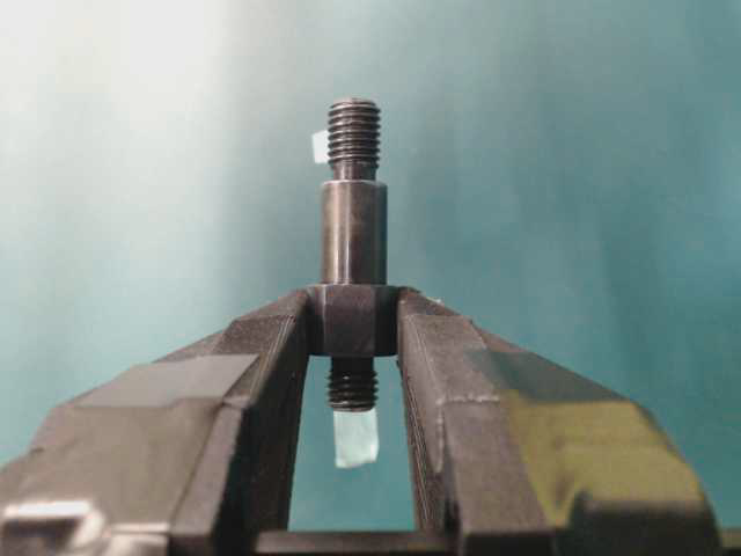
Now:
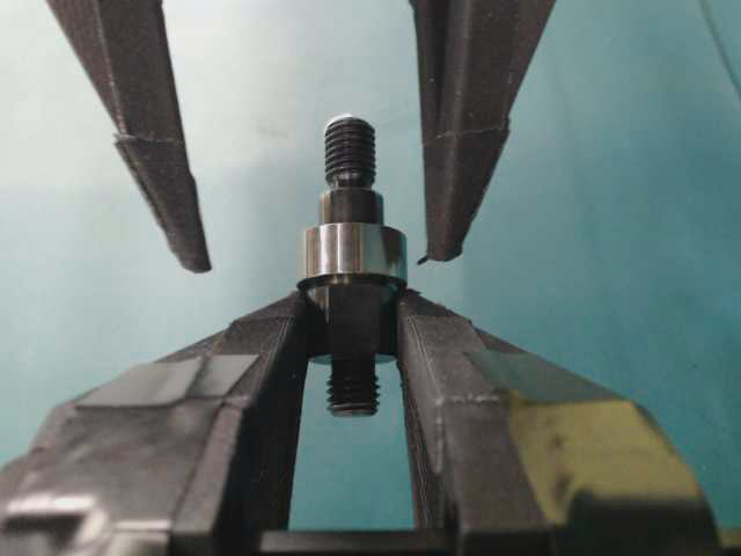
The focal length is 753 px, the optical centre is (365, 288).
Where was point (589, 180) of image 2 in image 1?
out of view
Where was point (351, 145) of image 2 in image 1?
moved
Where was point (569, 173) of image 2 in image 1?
out of view
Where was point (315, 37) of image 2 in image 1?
out of view
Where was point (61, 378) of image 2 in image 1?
[42, 168]
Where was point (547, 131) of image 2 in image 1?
out of view
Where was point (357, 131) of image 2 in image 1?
moved
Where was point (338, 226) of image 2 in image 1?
moved
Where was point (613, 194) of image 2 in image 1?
out of view
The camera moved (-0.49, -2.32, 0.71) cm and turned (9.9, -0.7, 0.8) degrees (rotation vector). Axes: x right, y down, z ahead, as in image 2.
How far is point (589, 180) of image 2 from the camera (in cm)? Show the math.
In image 1: out of view, so can't triangulate
Depth by eye: about 26.7 cm
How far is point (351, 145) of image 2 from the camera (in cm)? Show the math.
In image 1: it moved, so can't triangulate
Depth by eye: about 15.9 cm
